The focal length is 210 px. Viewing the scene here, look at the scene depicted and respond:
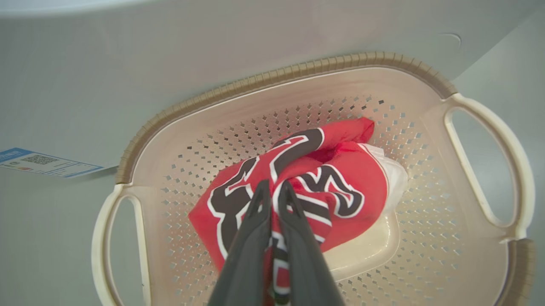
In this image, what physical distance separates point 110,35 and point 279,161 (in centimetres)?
11.0

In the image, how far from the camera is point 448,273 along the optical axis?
0.16m

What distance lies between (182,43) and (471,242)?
241mm

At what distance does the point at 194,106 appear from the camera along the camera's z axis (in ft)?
0.54

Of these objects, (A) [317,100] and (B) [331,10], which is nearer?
(B) [331,10]

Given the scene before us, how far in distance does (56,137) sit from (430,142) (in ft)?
1.06

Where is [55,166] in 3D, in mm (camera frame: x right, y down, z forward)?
(-248, 16, 229)

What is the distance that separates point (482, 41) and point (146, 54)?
11.43 inches

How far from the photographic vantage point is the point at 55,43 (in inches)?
3.86

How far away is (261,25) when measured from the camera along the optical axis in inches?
4.71

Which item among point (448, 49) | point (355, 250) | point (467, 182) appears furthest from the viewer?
point (355, 250)

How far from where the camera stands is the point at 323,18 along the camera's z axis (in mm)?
125

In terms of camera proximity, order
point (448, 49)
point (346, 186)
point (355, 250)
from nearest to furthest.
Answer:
point (346, 186) < point (448, 49) < point (355, 250)

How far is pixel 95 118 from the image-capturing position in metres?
0.17

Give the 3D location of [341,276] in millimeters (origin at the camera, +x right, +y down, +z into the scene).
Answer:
(78, 139, 228)

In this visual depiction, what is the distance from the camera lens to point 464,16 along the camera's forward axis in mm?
148

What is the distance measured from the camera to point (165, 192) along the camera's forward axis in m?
0.20

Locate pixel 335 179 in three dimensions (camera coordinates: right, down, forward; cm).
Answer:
(3.6, 1.6, 11.6)

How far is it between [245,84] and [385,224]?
0.21 meters

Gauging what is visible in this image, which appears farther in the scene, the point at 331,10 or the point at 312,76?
the point at 312,76

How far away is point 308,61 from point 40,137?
0.23 m

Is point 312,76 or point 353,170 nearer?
point 353,170

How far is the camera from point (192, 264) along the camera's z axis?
0.20 m
